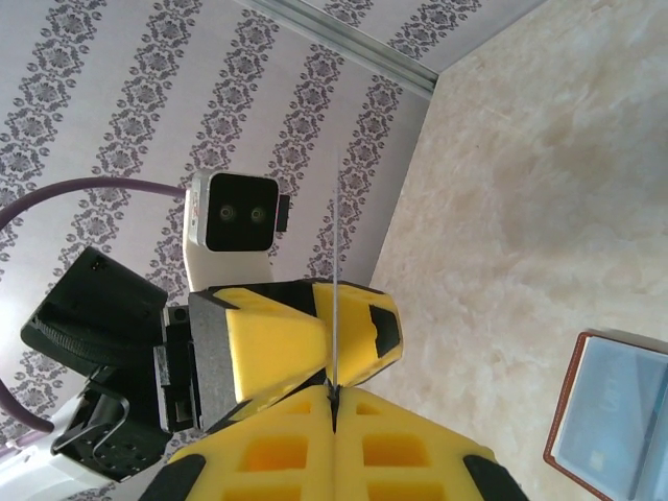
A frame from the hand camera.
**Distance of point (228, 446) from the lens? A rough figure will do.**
0.07 m

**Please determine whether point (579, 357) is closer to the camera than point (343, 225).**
yes

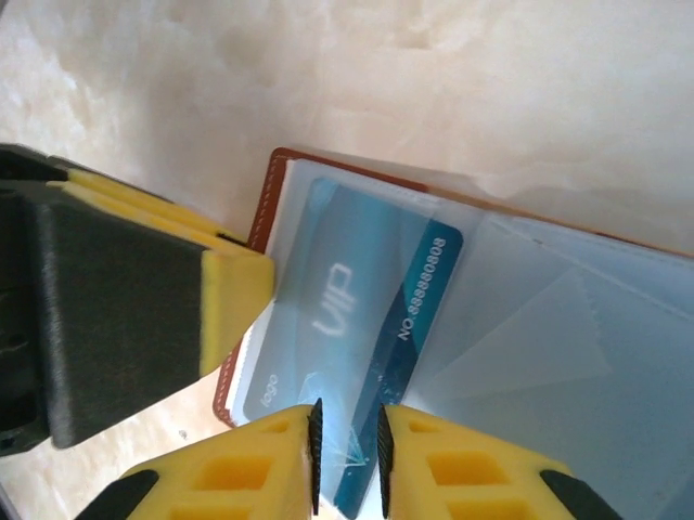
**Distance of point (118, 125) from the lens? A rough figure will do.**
0.20 m

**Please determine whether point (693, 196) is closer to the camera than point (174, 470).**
no

